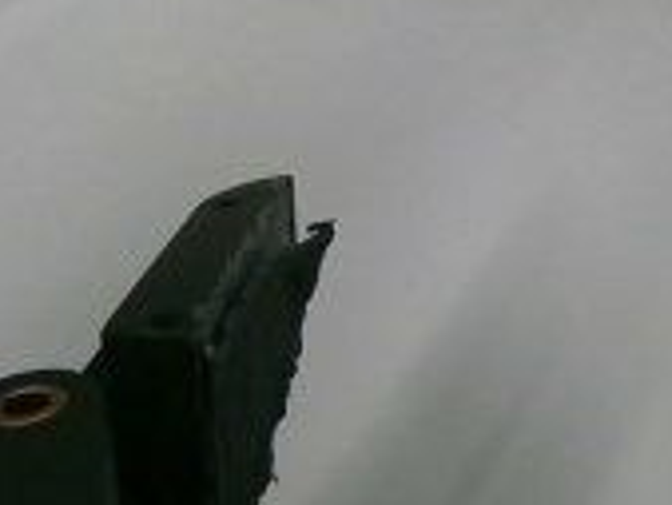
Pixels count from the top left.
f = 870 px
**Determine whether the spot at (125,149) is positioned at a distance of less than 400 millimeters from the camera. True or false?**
True.

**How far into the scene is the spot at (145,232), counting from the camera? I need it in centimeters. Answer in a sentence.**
Along the camera's viewing axis, the spot at (145,232) is 19.2 centimeters out.

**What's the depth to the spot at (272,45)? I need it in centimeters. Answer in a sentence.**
The camera sees the spot at (272,45) at a depth of 21.9 centimeters.

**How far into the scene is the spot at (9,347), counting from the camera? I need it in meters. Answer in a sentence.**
Along the camera's viewing axis, the spot at (9,347) is 0.179 meters out.

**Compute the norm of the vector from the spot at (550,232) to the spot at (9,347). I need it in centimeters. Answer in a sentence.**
The Euclidean distance from the spot at (550,232) to the spot at (9,347) measures 11.5 centimeters.

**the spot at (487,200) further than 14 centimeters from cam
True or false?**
True.

